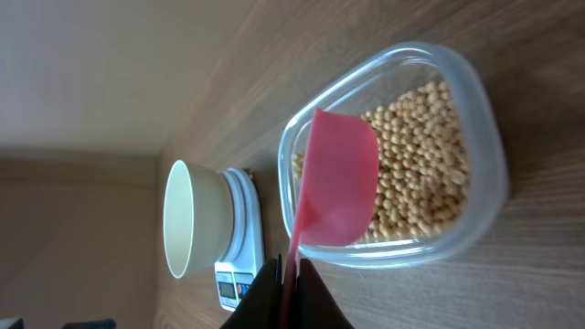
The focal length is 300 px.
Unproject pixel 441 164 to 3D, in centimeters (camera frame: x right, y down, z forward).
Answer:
(9.5, 0.1, 18.3)

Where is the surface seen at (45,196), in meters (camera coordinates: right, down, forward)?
(-0.815, 0.107, 0.978)

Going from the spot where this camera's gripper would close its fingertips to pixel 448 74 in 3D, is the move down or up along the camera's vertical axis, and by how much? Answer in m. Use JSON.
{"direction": "up", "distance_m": 0.077}

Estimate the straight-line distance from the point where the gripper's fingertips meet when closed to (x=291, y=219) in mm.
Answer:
144

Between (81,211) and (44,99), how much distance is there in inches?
18.46

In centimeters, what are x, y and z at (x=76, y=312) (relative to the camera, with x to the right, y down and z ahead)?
(-68.7, 47.7, 94.5)

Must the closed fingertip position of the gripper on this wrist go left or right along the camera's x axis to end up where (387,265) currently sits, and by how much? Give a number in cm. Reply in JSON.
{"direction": "right", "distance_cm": 5.5}

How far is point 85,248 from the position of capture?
0.998 m

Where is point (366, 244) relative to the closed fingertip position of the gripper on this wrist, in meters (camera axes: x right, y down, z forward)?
(0.050, 0.016, 0.094)

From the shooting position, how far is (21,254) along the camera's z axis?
914mm

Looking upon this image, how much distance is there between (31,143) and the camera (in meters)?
0.921

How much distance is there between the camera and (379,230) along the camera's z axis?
195 mm

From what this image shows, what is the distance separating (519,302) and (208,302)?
550 mm

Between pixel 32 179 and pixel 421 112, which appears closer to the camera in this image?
pixel 421 112

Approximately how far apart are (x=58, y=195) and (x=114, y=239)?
0.238m

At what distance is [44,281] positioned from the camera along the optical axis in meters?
0.926

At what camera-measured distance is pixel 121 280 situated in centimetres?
102.7

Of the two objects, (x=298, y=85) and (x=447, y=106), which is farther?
(x=298, y=85)

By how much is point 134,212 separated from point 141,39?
75.4cm

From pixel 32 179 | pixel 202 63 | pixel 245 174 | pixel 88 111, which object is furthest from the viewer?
pixel 32 179

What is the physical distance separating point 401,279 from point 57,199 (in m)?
1.158

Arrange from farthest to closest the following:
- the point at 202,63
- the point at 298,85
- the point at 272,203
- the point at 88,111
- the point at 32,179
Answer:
the point at 32,179, the point at 88,111, the point at 202,63, the point at 272,203, the point at 298,85

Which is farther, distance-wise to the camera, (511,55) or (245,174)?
(245,174)

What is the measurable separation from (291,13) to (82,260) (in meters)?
1.056

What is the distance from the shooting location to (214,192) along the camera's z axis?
0.395 m

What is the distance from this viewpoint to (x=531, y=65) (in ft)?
0.558

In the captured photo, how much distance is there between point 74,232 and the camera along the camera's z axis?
3.262 feet
